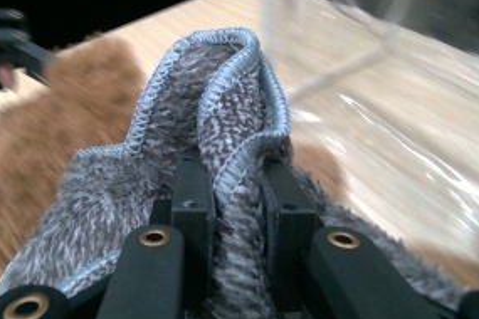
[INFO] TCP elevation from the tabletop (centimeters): 16.4
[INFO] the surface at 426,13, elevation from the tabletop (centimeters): 3.4
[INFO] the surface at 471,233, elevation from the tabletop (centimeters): 0.0
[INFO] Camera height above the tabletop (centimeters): 24.9
